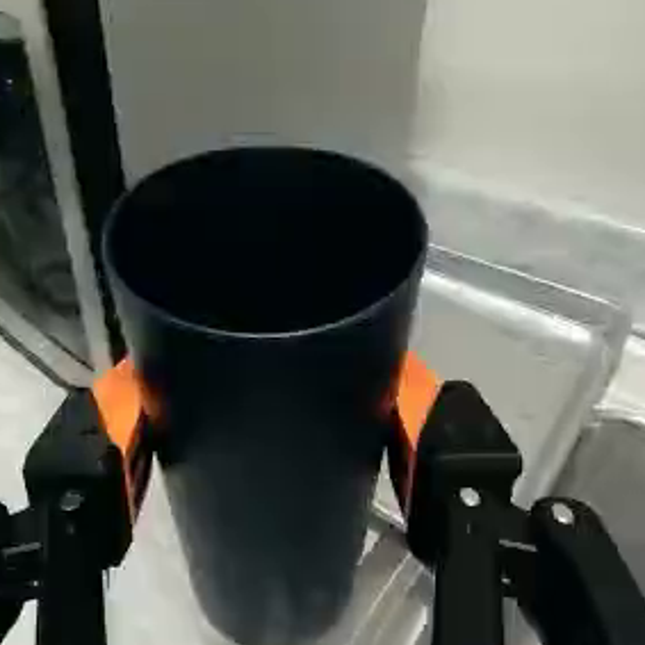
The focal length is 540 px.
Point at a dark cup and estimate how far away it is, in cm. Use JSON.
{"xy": [276, 470], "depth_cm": 12.3}
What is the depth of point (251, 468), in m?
0.12
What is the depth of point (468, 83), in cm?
55.0
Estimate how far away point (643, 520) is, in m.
0.43
